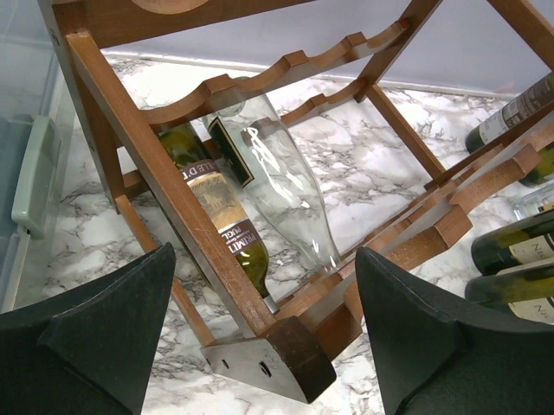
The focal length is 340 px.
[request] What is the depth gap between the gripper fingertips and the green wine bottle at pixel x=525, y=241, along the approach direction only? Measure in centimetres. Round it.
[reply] 17 centimetres
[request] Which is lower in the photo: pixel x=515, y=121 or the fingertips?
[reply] the fingertips
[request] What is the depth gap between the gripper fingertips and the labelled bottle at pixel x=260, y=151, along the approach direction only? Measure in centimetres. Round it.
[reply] 22 centimetres
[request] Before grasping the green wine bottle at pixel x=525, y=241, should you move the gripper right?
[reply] yes
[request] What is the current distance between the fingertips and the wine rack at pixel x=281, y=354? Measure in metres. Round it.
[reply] 0.04 metres
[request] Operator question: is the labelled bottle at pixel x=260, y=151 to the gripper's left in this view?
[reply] yes
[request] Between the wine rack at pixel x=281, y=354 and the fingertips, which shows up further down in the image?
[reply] the wine rack at pixel x=281, y=354
